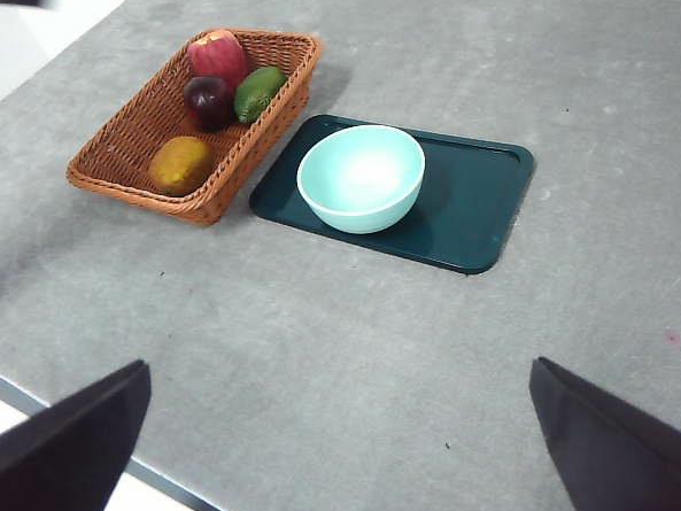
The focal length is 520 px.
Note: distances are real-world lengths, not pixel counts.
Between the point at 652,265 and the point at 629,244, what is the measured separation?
26 millimetres

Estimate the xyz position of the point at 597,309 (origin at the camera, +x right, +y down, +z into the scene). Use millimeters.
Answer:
(204, 43, 414)

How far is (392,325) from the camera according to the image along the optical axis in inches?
17.34

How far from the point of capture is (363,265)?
485 mm

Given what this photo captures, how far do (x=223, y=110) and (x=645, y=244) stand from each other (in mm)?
457

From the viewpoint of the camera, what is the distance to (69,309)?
1.697 feet

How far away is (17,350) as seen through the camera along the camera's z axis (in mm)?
498

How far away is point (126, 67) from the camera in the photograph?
2.577ft

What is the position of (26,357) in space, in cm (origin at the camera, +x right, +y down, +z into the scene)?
(-29.5, 9.6, 49.1)

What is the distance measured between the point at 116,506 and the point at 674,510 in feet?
1.353

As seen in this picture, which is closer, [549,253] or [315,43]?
[549,253]

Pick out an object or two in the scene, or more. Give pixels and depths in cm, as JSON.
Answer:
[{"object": "red fruit", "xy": [216, 55], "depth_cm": 62.2}, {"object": "green fruit", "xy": [257, 92], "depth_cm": 58.7}, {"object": "grey bench", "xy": [342, 332], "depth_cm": 44.5}, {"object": "dark tray", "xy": [469, 206], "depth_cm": 49.8}, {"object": "dark purple round fruit", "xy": [207, 97], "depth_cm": 59.2}]

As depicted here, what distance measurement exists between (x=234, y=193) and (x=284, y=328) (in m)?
0.182

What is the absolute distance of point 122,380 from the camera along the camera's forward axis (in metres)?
0.110

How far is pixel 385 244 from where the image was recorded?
0.491 m

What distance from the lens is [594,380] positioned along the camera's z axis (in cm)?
38.2

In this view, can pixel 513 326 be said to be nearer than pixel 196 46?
Yes

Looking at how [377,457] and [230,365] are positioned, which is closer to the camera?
[377,457]
